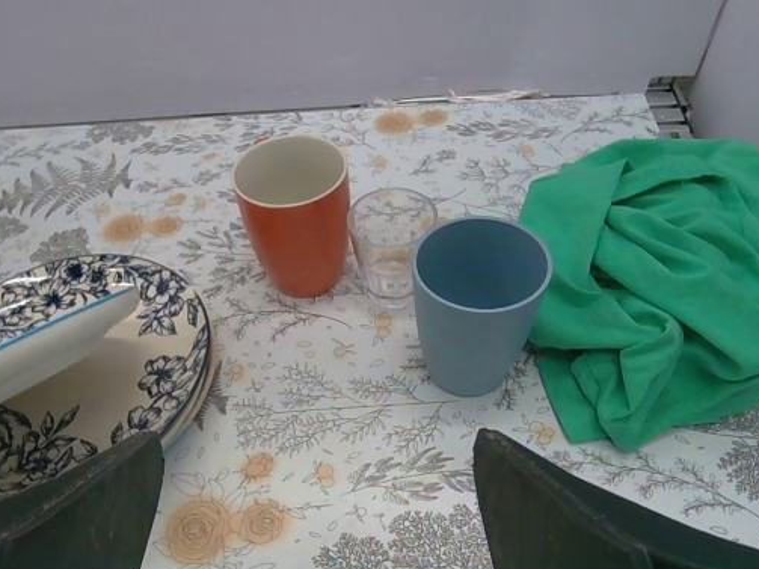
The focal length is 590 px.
If only the left half of the picture were blacked out, would the floral plate at [135, 385] be mostly blacked out too?
(A) yes (B) no
Answer: A
Spin the picture half a turn in its own plane. Which side of the orange mug is the light-blue cup on then, right or left?
(A) right (B) left
Answer: B
If you scanned the image starting at its right edge, which would you reach last, the light-blue cup or the orange mug?
(A) the light-blue cup (B) the orange mug
Answer: B
Suppose you tipped the photo onto its side so its top edge faced right. Which of the orange mug or the light-blue cup would sit nearer the left edge?
(A) the light-blue cup (B) the orange mug
Answer: A
Taking max over x of the image's centre point and the floral plate at [135, 385], which would be picked, the object or the centre?
(A) the centre (B) the object
Answer: A
Nudging the green cloth at [669, 328] so it sits nearer the image's vertical centre line means moving it which way, right or left?
(A) left (B) right
Answer: A
